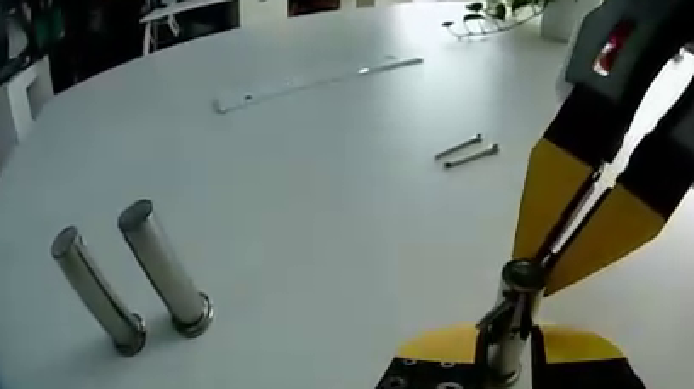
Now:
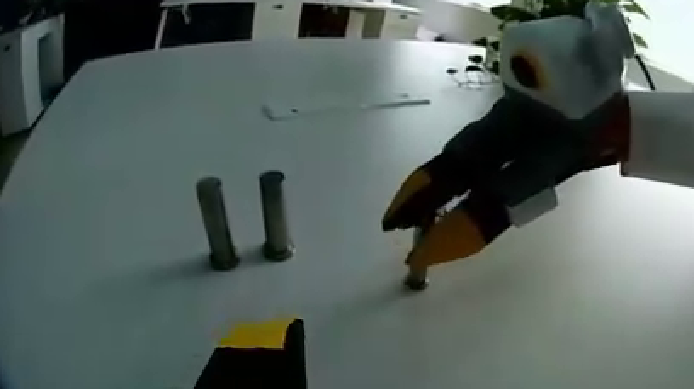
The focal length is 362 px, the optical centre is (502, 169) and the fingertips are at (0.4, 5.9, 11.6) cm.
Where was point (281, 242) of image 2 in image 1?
[186, 306]
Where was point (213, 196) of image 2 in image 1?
[72, 254]
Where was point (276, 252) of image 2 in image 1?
[185, 323]
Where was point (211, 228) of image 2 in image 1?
[89, 298]
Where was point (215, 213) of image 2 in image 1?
[83, 277]
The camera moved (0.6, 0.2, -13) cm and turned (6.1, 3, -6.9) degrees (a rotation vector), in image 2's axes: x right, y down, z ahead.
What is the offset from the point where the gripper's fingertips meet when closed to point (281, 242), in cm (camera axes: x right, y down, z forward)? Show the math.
Same point in image 1: (186, 306)
Lens distortion: too large to triangulate
Estimated depth ≈ 22.1 cm
Right of the camera ≈ -15.9 cm
Down from the camera ≈ 5.2 cm
From the fingertips = (right, down, depth) − fingertips = (-15.9, 5.2, 22.1) − (0.4, 5.9, 11.6) = (-16.3, -0.7, 10.5) cm
Between the fingers? no
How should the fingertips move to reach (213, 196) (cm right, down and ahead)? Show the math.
Same point in image 1: (72, 254)
Lens distortion: too large to triangulate
Estimated depth ≈ 17.4 cm
Right of the camera ≈ -18.2 cm
Down from the camera ≈ 1.7 cm
From the fingertips = (right, down, depth) − fingertips = (-18.2, 1.7, 17.4) − (0.4, 5.9, 11.6) = (-18.6, -4.2, 5.8) cm
Between the fingers? no
